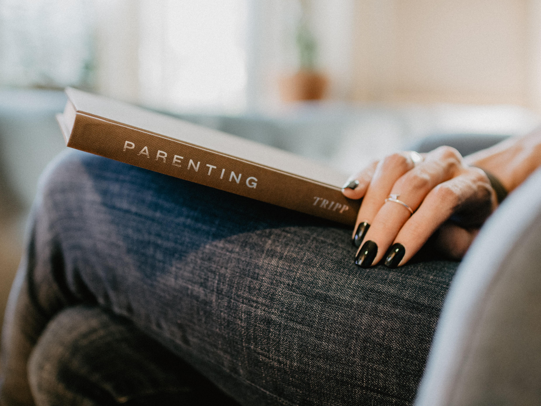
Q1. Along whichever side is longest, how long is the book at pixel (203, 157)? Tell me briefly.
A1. Approximately 21.8 cm.

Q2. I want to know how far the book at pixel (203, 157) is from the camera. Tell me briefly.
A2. 36.1 cm, roughly.

